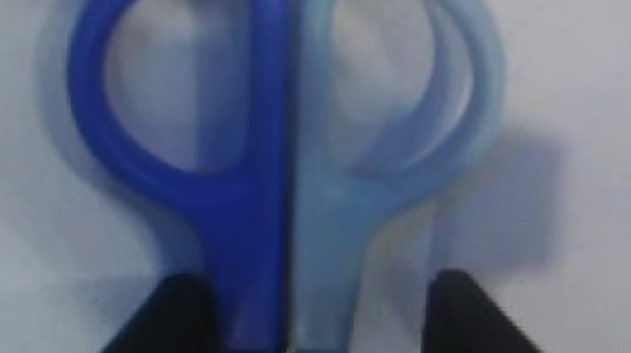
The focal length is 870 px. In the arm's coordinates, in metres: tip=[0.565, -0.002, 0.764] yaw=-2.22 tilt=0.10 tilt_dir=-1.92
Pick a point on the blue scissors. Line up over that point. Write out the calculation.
Blue scissors: at (287, 221)
Where the gripper would land: (314, 331)
Error right in the image ≈ -0.004 m
Error up in the image ≈ 0.018 m
Image right, in the arm's axes = (cos(yaw), sin(yaw)) = (cos(-2.22), sin(-2.22)) = (-0.605, -0.797)
Image up, in the arm's axes = (-sin(yaw), cos(yaw)) = (0.797, -0.605)
Move = error right × image right + error up × image up = -0.004 × (-0.605, -0.797) + 0.018 × (0.797, -0.605) = (0.017, -0.008) m
Goal = tip + move = (0.565, -0.002) + (0.017, -0.008) = (0.582, -0.010) m
Distance to move = √(0.017² + (-0.008)²) = 0.019 m
Lined up before moving (within 0.02 m)? 0.019 < 0.02, so yes
